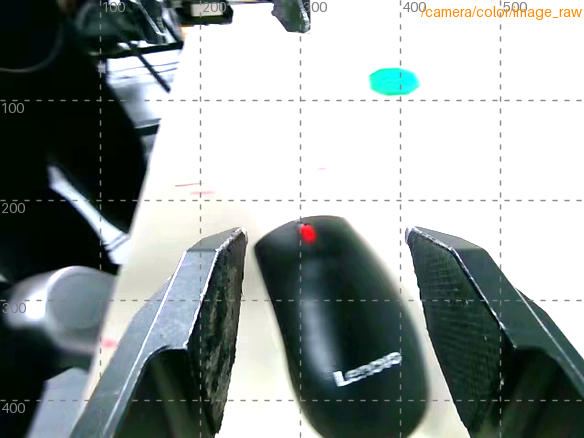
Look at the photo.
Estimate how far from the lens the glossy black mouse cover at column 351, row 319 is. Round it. Approximately 6 inches.
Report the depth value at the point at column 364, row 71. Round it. Approximately 13 inches.
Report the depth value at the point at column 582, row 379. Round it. Approximately 2 inches.
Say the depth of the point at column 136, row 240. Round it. Approximately 9 inches.
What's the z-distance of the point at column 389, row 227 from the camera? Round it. Approximately 8 inches.
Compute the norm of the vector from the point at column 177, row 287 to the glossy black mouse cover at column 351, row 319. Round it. Approximately 4 inches.
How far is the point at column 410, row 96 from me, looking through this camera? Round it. Approximately 12 inches.
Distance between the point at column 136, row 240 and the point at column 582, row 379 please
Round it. Approximately 9 inches.
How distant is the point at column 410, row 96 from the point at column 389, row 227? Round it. Approximately 6 inches.
